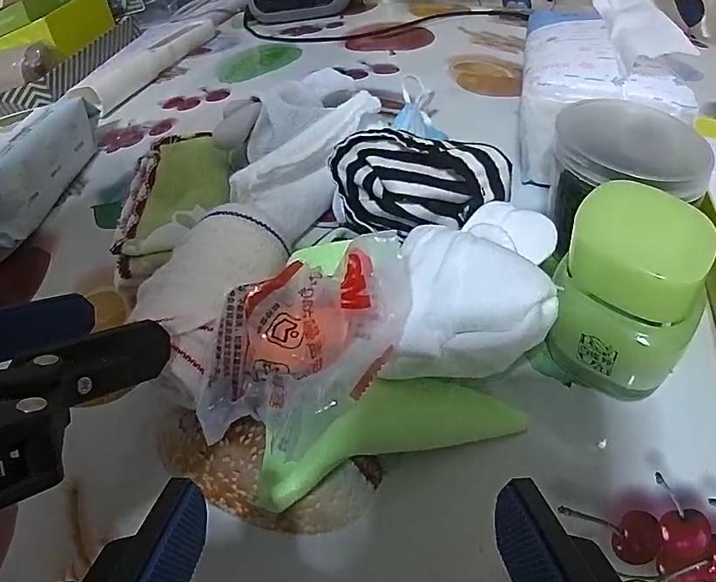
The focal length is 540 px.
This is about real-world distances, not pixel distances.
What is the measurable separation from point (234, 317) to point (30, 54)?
572mm

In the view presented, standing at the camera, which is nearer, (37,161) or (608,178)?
(608,178)

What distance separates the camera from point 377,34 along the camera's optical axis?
478 mm

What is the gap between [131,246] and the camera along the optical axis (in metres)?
0.22

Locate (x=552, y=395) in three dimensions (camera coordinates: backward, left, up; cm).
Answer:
(-18.1, -7.0, -3.6)

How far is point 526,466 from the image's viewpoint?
0.16 m

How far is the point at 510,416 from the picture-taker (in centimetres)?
17.2

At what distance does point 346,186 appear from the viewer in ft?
0.74

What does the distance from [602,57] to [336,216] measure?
0.16m

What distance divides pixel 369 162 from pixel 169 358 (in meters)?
0.11

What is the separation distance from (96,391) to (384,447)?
8.6 centimetres

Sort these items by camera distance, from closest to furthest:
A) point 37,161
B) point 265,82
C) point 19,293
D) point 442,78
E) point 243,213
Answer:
point 243,213
point 19,293
point 37,161
point 442,78
point 265,82

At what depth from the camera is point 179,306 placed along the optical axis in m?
0.18

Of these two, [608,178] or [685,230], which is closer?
[685,230]

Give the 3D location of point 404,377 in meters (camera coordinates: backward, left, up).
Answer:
(-0.159, -0.014, -0.026)

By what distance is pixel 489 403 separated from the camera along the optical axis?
171 millimetres

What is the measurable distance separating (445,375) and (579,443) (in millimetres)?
55

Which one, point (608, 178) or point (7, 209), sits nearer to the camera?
point (608, 178)

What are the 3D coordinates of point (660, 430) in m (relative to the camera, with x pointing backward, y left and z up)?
(-0.164, -0.108, -0.047)

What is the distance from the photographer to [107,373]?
5.42 inches

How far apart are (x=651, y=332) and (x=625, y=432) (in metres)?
0.04

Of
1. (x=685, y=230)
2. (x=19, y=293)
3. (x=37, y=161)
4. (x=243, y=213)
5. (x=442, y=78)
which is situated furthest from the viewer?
(x=442, y=78)

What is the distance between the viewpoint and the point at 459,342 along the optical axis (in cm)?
15.1
